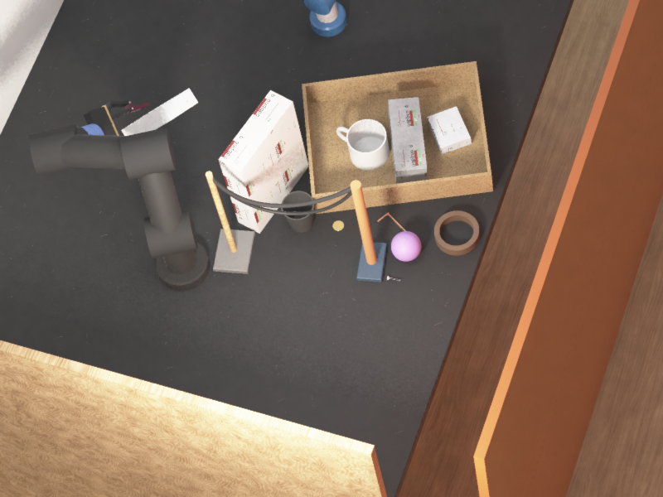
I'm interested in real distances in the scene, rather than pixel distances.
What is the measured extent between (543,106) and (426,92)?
2.799 feet

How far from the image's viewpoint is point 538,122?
576.9cm

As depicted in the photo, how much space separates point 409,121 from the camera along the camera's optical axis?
4890 mm

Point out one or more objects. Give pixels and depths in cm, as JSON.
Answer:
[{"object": "box", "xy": [449, 130], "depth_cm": 492.0}]

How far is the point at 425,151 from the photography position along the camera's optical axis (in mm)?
4936

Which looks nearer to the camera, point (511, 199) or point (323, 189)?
point (323, 189)

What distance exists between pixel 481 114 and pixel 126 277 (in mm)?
874

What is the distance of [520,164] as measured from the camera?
5.715m

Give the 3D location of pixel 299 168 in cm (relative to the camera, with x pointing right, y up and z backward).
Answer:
(-7.2, 18.0, -491.4)

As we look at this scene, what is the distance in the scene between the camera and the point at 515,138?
4.928 meters

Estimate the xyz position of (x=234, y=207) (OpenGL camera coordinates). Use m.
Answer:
(-0.216, 0.091, -4.847)

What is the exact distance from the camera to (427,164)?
4919 millimetres

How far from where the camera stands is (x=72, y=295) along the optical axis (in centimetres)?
486.9

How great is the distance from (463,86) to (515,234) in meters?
0.720

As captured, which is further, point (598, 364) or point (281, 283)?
point (598, 364)

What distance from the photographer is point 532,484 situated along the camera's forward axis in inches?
184.03

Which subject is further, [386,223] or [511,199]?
[511,199]

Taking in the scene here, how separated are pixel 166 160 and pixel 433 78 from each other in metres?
0.749
